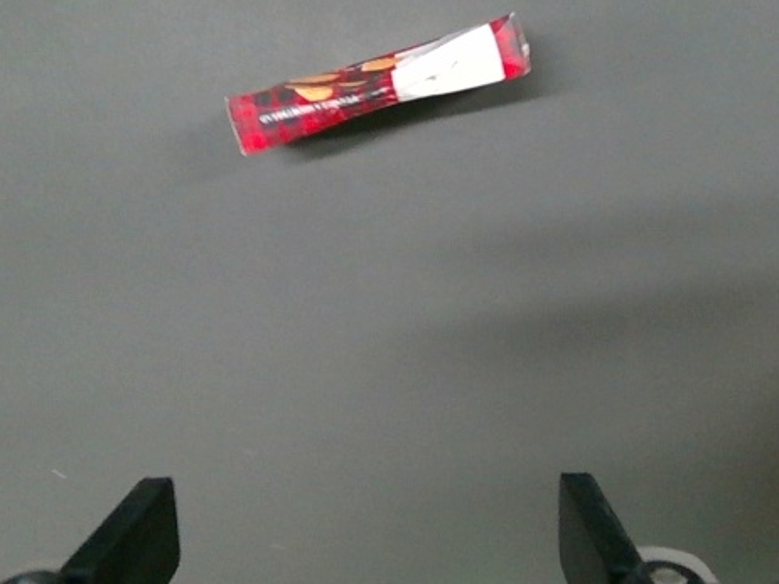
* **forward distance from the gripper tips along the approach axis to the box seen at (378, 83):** 31 cm
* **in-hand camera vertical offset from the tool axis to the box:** 13 cm up
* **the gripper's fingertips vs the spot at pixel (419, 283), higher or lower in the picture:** lower
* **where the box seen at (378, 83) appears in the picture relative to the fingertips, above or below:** above
